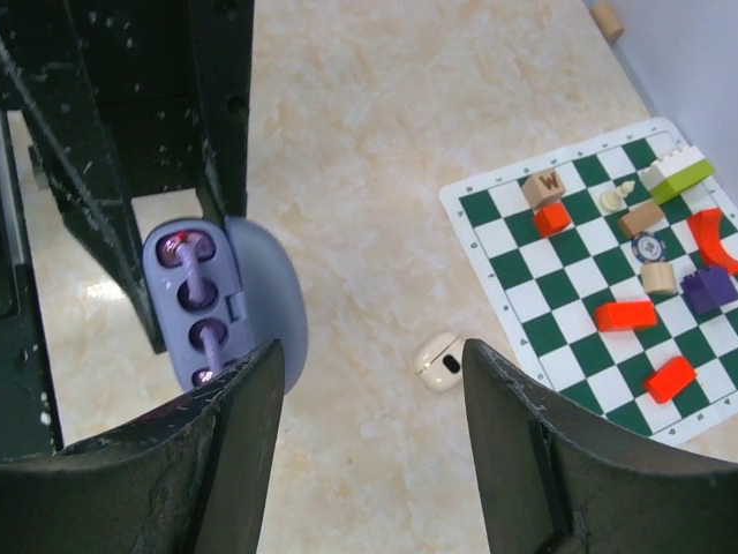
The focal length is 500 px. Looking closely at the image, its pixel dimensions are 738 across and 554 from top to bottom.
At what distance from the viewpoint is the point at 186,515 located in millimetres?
75

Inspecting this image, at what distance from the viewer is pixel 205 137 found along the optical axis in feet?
0.583

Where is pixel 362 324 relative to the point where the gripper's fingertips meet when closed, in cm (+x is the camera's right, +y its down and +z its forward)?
(-0.7, 2.5, 33.3)

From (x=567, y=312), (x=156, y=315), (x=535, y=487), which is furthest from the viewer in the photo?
(x=567, y=312)

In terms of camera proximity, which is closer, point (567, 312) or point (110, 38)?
point (110, 38)

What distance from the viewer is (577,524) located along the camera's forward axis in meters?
0.063

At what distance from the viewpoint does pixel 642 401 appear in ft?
1.585

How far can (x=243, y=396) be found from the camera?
10.5 cm

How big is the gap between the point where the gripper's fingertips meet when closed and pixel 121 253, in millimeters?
93

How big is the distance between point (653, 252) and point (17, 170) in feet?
2.179

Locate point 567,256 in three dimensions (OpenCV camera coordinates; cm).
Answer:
(21.3, -2.2, 52.7)

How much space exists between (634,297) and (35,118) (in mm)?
533

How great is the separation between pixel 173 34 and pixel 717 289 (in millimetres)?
546

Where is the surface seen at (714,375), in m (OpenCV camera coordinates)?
(0.358, 0.102, 0.499)

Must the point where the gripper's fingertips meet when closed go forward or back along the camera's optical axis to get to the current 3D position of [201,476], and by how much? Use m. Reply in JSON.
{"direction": "back", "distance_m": 0.068}

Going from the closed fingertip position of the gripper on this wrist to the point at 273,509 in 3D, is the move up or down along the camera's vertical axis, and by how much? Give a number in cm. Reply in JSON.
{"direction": "down", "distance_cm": 17.5}

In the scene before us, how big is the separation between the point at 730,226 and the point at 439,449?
1.400 ft

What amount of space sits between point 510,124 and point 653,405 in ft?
1.122

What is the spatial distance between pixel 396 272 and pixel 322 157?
0.150 meters

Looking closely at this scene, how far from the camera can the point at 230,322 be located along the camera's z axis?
0.536ft

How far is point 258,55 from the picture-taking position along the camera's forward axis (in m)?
0.572

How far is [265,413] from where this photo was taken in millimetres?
124

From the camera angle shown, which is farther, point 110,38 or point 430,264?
point 430,264

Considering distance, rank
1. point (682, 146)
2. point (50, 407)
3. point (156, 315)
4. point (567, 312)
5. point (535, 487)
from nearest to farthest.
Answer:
point (535, 487) → point (156, 315) → point (50, 407) → point (567, 312) → point (682, 146)

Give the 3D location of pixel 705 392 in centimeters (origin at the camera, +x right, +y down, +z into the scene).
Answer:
(34.4, 11.8, 49.2)

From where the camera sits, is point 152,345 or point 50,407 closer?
point 152,345

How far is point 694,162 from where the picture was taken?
54.6 cm
